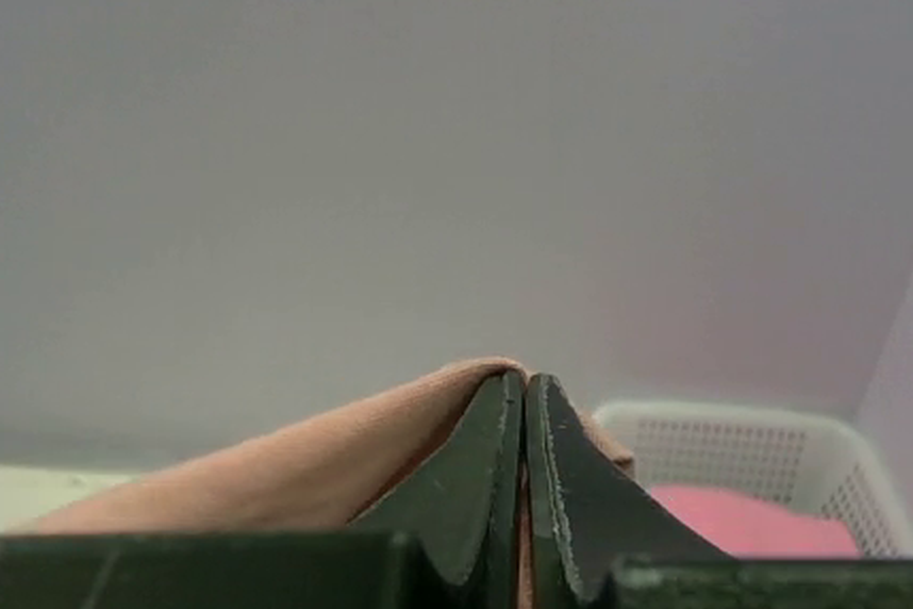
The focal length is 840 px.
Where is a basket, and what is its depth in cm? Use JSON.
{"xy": [809, 465], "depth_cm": 81.3}
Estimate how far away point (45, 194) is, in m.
0.672
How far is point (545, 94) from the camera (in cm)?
62.9
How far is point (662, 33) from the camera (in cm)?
60.5
